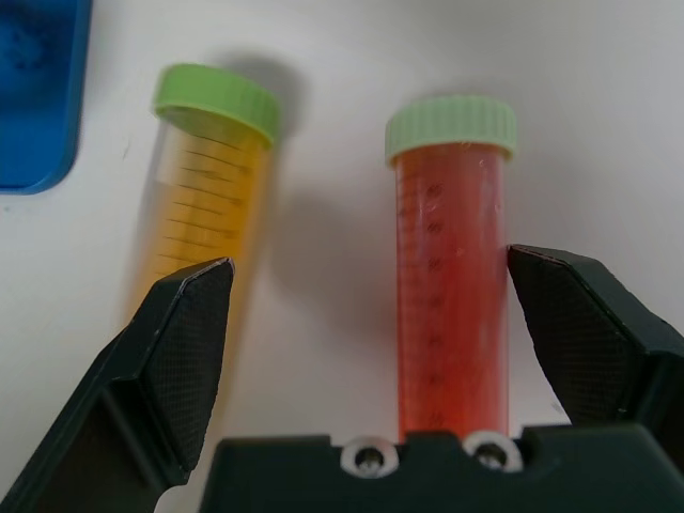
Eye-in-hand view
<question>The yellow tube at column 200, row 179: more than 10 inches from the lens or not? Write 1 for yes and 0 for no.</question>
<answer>0</answer>
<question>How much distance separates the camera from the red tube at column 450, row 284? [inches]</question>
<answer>That's 3.9 inches.</answer>
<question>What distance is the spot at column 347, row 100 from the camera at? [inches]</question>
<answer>That's 4.9 inches.</answer>
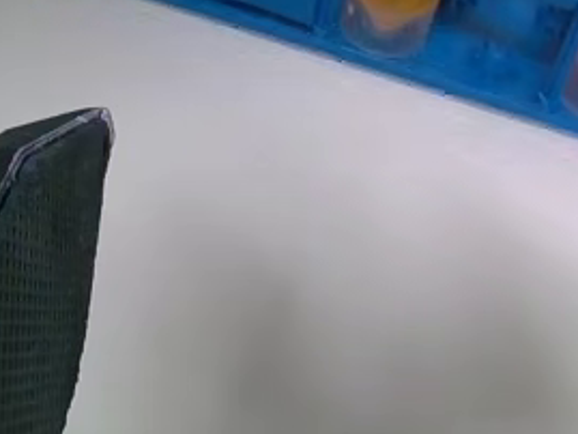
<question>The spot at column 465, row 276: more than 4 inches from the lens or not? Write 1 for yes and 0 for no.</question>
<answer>1</answer>
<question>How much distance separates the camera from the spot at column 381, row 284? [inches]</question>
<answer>That's 7.7 inches.</answer>
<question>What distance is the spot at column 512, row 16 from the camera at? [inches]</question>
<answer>That's 9.8 inches.</answer>
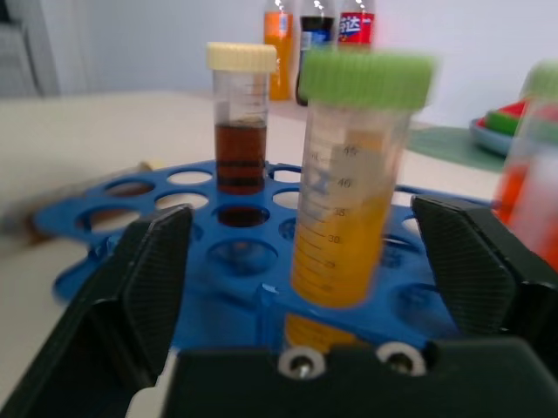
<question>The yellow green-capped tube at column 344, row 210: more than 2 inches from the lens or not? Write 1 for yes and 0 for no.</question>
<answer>1</answer>
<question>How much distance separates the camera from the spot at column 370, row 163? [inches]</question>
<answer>That's 3.6 inches.</answer>
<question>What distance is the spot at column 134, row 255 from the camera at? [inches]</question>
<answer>That's 2.7 inches.</answer>
